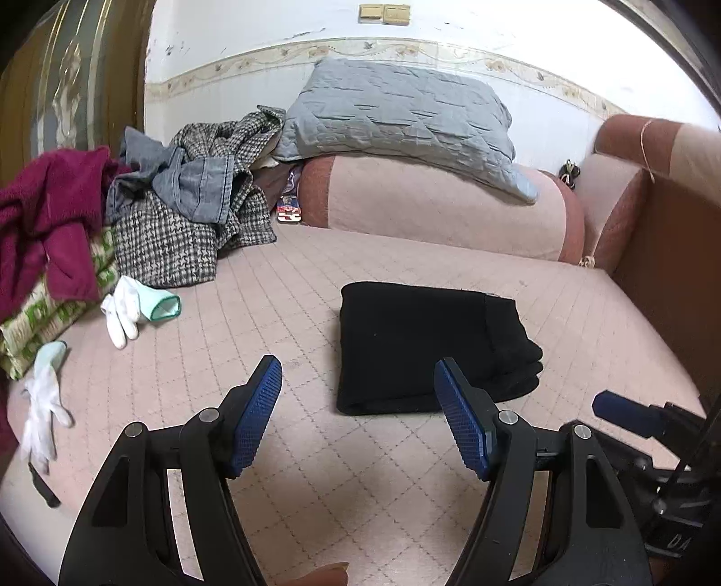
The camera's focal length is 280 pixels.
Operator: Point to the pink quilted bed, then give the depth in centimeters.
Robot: [316, 473], 17.5 centimetres
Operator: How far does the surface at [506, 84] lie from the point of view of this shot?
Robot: Around 60.9 centimetres.
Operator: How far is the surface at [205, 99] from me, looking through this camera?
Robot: About 76.1 centimetres.
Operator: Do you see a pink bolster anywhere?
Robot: yes
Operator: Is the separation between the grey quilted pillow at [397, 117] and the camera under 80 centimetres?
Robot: yes
